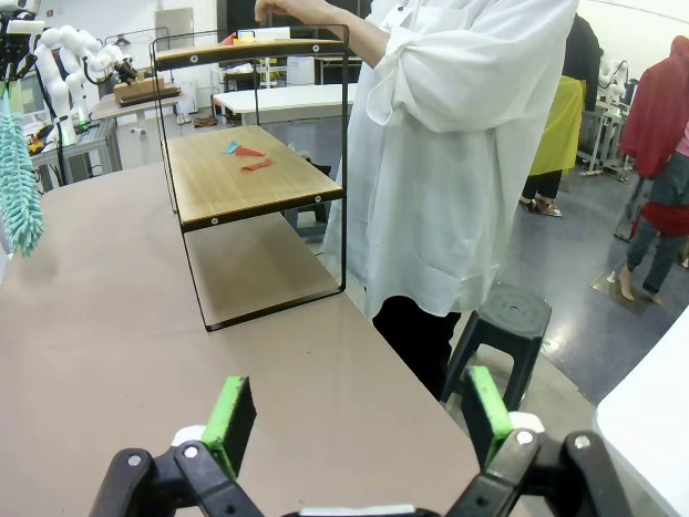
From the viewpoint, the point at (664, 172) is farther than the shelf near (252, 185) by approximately 40 inches.
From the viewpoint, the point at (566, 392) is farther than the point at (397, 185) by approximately 31 inches.
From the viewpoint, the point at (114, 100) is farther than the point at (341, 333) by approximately 66 inches.
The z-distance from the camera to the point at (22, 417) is 14 inches.
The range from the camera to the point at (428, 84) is 17 inches.
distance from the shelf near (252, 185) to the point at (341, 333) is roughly 9 inches
